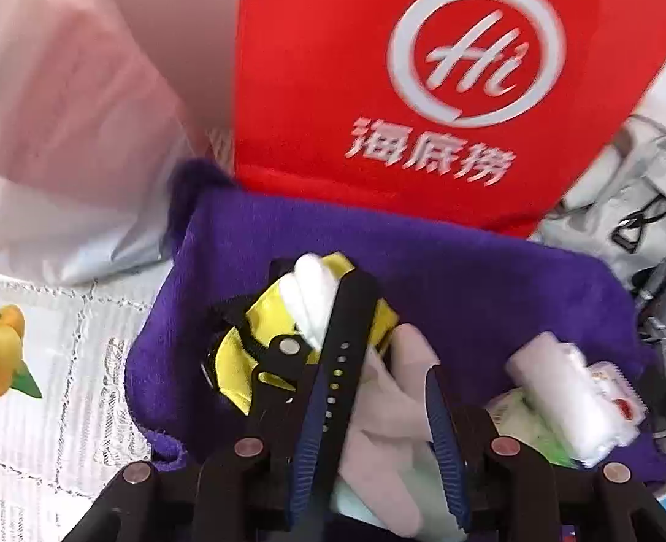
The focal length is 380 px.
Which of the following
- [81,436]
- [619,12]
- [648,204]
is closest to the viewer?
[619,12]

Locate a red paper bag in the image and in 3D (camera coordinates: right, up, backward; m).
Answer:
(382,7), at (0.018, 0.112, -0.131)

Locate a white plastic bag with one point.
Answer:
[15, 99]

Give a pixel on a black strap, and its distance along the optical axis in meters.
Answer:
(343,339), 0.165 meters

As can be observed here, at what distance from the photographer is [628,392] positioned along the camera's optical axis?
0.198 metres

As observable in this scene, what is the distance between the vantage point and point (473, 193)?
0.226 metres

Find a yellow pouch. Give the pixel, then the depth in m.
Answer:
[235, 351], 0.181 m

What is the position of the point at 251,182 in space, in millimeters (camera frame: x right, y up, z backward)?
(-52, 55, -230)

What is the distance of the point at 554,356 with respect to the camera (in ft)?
0.615

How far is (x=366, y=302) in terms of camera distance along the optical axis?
0.565 ft

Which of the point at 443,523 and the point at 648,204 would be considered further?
the point at 648,204

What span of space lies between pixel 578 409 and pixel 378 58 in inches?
8.42

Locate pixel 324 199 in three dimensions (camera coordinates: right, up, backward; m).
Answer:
(-0.006, 0.045, -0.236)

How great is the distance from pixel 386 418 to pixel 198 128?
0.649 ft

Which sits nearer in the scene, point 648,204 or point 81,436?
point 81,436

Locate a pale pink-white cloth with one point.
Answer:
(389,425)

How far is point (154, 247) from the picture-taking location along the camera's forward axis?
21.5 cm

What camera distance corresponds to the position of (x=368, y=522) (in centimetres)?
14.0

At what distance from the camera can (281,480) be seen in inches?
2.89

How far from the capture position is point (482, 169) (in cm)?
20.7

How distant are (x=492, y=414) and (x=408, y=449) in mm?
70

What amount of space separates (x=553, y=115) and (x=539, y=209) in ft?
0.274

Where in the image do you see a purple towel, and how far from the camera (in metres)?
(444, 283), 0.251 metres
